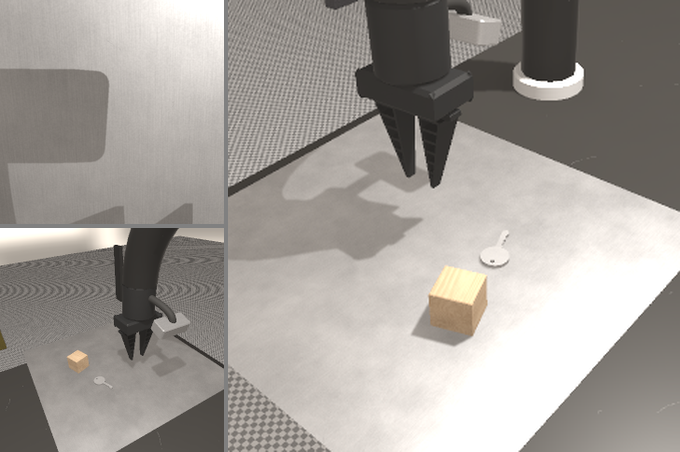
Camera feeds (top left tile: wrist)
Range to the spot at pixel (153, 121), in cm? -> 15.5 cm
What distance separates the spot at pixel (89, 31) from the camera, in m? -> 0.146 m
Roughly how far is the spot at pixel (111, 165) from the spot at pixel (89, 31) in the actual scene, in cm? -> 5.9 cm
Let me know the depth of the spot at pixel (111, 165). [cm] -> 16.2 cm
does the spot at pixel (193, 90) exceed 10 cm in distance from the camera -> yes
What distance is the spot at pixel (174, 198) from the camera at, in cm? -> 16.5 cm
